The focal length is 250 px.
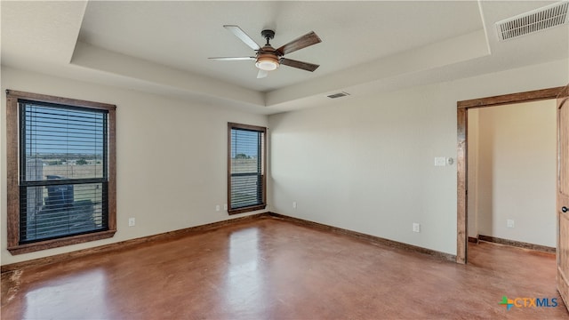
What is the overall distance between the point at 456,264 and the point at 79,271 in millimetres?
4690

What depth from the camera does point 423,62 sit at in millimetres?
3043

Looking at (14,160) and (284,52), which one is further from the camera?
(14,160)

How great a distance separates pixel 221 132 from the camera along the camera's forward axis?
203 inches

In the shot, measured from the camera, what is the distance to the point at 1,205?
2.96 m

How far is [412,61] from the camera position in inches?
123

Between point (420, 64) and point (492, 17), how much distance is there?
1.09 m

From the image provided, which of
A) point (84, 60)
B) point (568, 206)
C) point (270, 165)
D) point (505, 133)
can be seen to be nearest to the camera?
point (568, 206)

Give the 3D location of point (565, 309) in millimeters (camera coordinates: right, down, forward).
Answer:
(2545, 1355, 2270)

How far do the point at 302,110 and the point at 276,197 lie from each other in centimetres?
210

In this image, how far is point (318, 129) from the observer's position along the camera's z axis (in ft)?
16.7

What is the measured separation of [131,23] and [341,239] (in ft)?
13.6

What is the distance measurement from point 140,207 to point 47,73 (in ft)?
7.15

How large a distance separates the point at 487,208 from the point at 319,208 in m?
2.83

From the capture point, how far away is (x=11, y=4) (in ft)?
6.00

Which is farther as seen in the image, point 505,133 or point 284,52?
point 505,133

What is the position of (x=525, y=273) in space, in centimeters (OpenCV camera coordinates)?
(286, 134, 298)

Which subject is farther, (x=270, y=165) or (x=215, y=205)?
(x=270, y=165)

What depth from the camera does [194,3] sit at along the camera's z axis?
7.32 feet

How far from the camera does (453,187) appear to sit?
339 cm

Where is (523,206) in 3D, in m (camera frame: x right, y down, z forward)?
(3.68, 0.72, 3.87)

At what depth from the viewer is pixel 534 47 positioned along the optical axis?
8.07ft

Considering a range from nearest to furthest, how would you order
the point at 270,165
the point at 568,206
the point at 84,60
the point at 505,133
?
the point at 568,206, the point at 84,60, the point at 505,133, the point at 270,165
